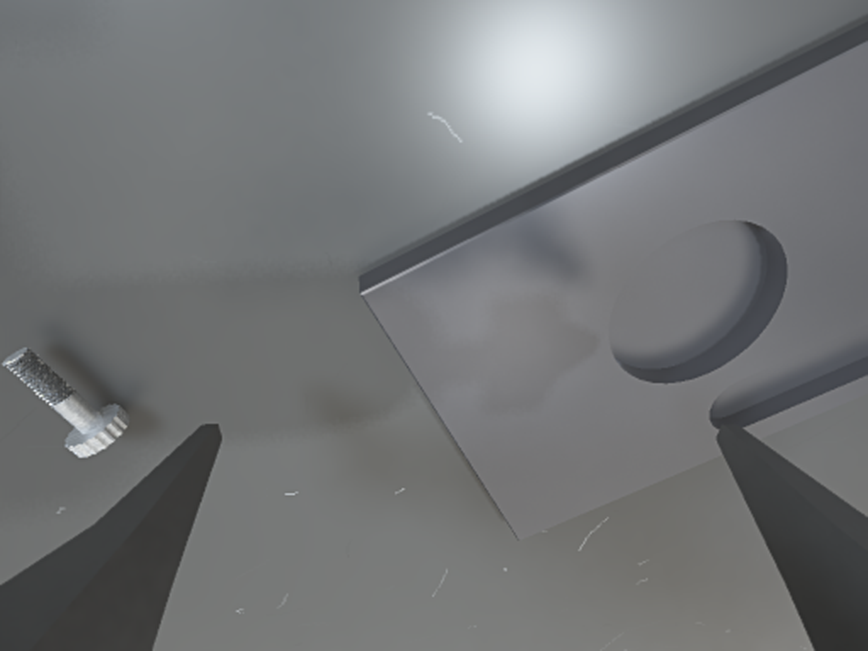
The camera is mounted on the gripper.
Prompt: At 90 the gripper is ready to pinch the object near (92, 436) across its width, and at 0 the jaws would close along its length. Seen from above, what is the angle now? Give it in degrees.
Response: 68°

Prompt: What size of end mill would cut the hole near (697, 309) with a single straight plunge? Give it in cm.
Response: 5 centimeters

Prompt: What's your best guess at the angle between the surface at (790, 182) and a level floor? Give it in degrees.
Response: 0°

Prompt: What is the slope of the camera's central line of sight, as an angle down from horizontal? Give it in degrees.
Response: 57°

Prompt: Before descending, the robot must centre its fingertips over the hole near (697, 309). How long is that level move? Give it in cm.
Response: 7 centimeters

